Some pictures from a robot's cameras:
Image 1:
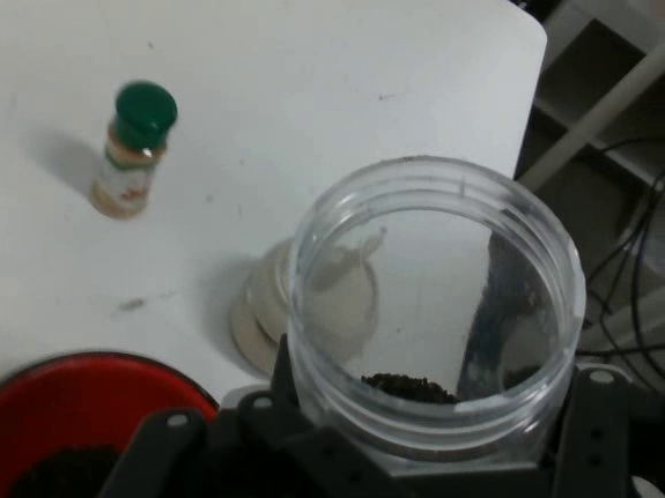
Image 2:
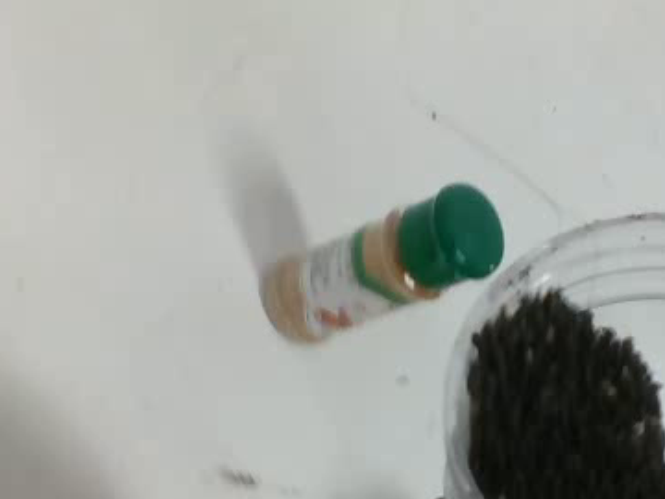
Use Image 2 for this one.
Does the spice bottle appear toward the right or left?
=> right
